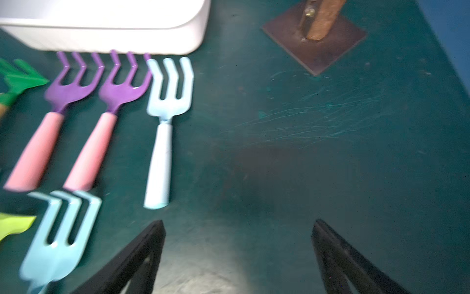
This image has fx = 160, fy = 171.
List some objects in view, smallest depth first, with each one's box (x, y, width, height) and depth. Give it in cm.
- light blue hand fork: [20, 191, 82, 103]; 19.7 cm
- purple hand rake: [63, 50, 89, 141]; 21.4 cm
- brown metal trowel: [262, 0, 104, 76]; 29.4 cm

